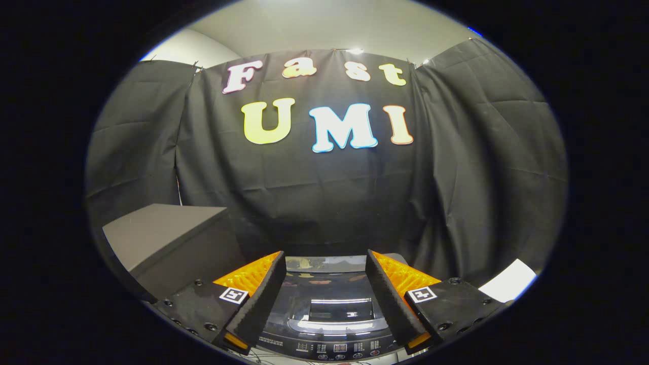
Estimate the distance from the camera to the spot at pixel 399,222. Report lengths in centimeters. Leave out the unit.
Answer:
94.5
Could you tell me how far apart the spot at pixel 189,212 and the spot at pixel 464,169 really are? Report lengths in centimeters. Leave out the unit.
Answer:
109.9
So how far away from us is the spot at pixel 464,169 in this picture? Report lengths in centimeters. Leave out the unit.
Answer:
64.1
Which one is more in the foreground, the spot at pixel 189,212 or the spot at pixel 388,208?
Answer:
spot at pixel 189,212
